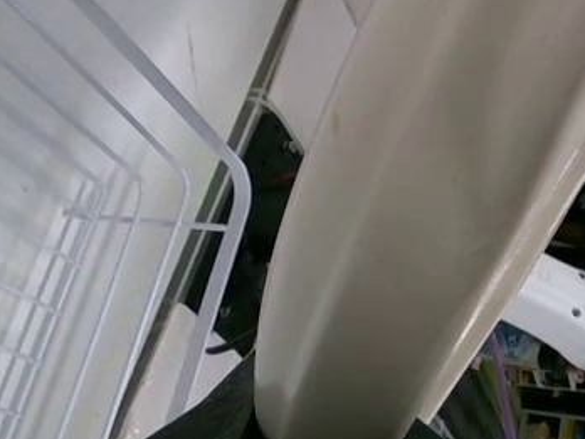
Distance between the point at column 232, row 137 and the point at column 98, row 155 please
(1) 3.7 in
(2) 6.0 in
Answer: 2
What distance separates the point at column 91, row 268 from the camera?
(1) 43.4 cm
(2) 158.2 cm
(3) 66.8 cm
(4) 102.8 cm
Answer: 1
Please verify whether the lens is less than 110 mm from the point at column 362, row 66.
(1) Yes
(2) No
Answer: 1
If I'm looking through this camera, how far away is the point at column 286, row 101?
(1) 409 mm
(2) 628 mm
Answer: 2
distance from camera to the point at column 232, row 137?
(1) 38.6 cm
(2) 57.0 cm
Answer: 2
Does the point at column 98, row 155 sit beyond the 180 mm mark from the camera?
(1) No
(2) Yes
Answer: 2
